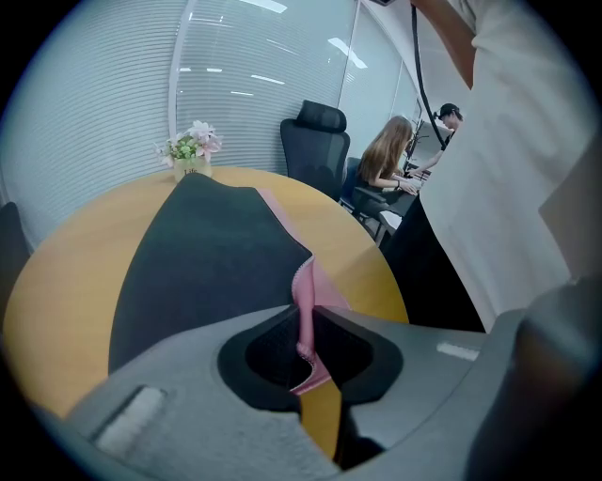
<question>How far away from the viewer does the point at (310, 123) sit?
A) 758 millimeters
B) 1555 millimeters</question>
<answer>A</answer>
<question>How far away from the viewer does the black swivel chair @ (318, 141) sit?
A) 840 millimeters
B) 509 millimeters</question>
<answer>A</answer>
<question>How far away from the viewer does the point at (226, 119) sit?
A) 541 millimeters
B) 981 millimeters</question>
<answer>A</answer>
<question>How far away from the viewer does the point at (261, 232) sit?
A) 201 millimeters
B) 337 millimeters
C) 566 millimeters
D) 949 millimeters</question>
<answer>A</answer>
<question>How far away from the viewer does the point at (412, 144) sit?
A) 2632 millimeters
B) 1707 millimeters
C) 1107 millimeters
D) 4057 millimeters</question>
<answer>B</answer>
